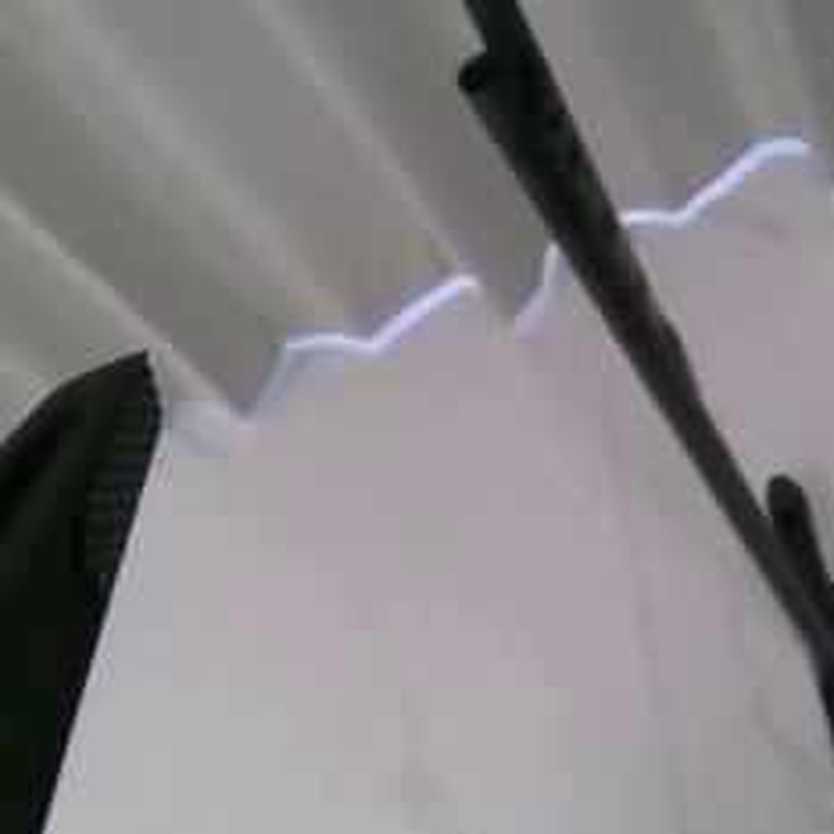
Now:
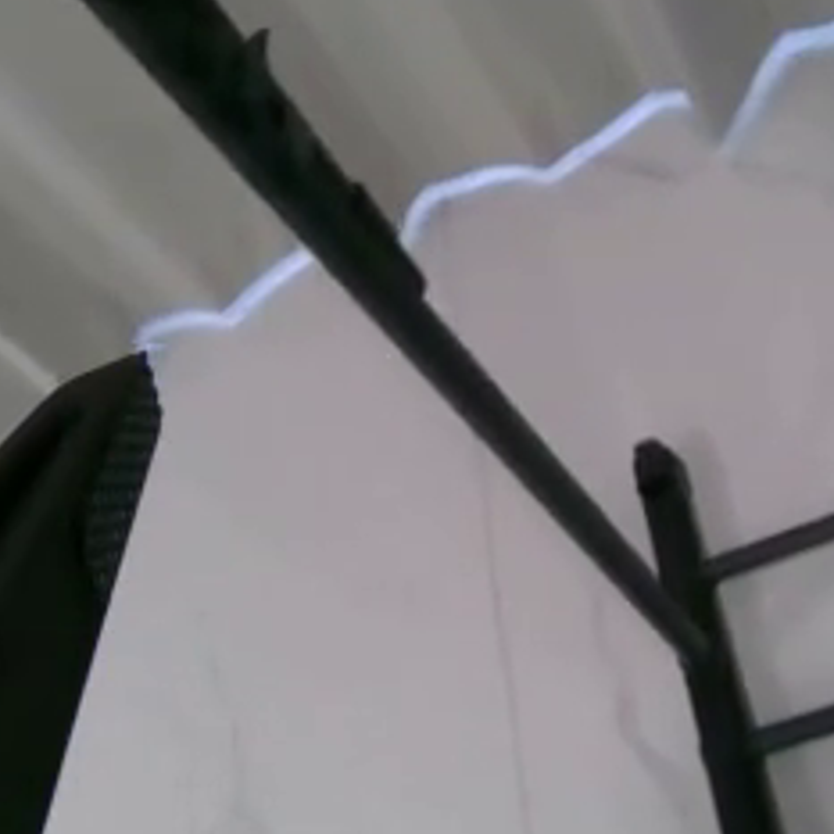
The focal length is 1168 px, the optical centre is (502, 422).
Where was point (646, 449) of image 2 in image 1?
[777, 483]
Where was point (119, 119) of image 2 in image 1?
[304, 155]
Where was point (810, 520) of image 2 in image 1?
out of view
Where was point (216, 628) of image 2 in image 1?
[379, 611]
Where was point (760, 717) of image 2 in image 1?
out of view
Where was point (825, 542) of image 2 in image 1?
out of view
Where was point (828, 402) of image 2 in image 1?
out of view
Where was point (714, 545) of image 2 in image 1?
out of view
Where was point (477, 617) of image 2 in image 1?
[625, 616]
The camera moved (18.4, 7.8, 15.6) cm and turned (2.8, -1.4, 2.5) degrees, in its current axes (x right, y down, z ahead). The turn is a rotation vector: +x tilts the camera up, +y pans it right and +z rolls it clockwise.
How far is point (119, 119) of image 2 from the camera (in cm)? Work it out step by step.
Same point in image 1: (304, 155)
Lens distortion: small
Corrected for the turn = (304, 155) rotated by (-2.8, 1.4, -2.5) degrees = (325, 223)
Parallax in x = 325 - 119 = 206 px
Pixels from centre = 325 - 502 = -177 px
Depth = (focal length · move right - pixels from centre · move ahead) / parallax = (1168 · 18.4 - (-177) · 15.6) / 206 = (21491.2 - (-2761.2)) / 206 = 24252.4 / 206 = 117.7 cm
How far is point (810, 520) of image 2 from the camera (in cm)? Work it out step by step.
Same point in image 1: out of view, so can't triangulate
Depth by eye ≈ 91.2 cm
